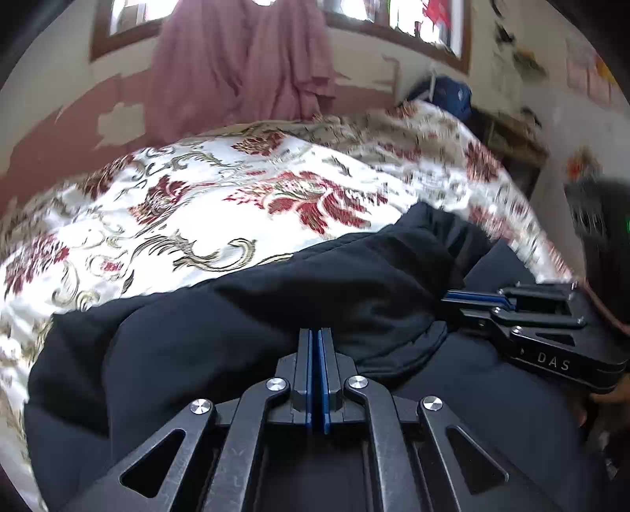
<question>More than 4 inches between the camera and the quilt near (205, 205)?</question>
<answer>yes</answer>
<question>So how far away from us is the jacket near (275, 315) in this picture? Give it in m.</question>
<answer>about 0.120 meters</answer>
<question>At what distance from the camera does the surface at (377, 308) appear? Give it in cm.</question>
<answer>about 13.3 centimeters</answer>
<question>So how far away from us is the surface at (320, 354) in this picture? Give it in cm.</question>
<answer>about 9.5 centimeters</answer>
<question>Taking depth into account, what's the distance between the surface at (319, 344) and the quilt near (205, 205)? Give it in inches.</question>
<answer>about 8.2 inches</answer>
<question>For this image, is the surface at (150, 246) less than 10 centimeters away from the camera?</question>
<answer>no</answer>
